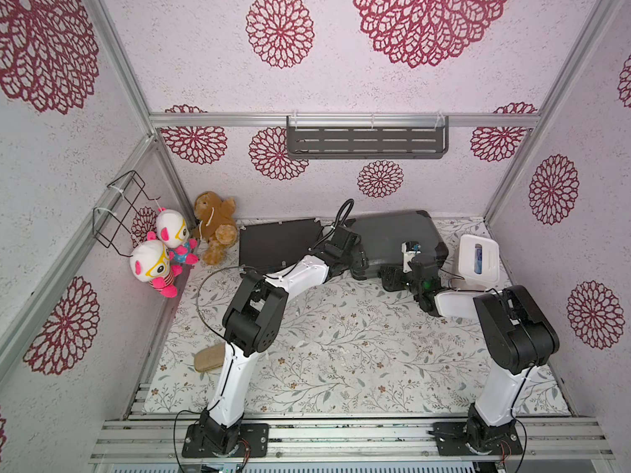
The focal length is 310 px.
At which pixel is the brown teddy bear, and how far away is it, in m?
(215, 215), 1.118 m
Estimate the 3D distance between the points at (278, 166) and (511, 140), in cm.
78.9
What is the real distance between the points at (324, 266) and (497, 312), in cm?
35.8
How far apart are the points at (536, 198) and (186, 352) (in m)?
1.192
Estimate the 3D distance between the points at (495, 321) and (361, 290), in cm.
54.4
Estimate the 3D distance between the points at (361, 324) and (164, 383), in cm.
57.5
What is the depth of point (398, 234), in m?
1.066
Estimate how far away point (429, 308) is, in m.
0.758
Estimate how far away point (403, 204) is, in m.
1.237
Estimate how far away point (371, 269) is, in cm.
99.9
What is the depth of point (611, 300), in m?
0.748
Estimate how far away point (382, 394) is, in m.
0.830
